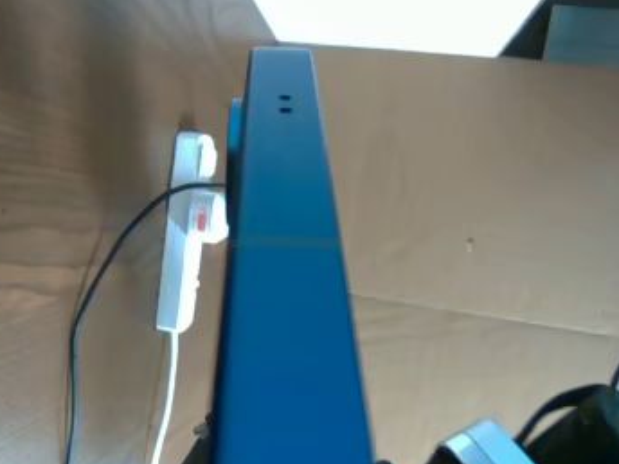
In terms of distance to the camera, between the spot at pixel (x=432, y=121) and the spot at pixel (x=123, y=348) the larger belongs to the spot at pixel (x=432, y=121).
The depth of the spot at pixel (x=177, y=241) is 57.9 centimetres.
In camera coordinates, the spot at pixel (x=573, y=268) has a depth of 91.3 centimetres.
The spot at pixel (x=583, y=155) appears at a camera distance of 90.9 centimetres.
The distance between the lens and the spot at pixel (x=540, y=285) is 92.1 centimetres.
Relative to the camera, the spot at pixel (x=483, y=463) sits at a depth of 19.7 centimetres.
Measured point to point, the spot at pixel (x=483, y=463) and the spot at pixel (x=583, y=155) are 81.6 centimetres apart.
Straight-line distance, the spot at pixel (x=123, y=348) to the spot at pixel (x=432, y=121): 63.0 centimetres.
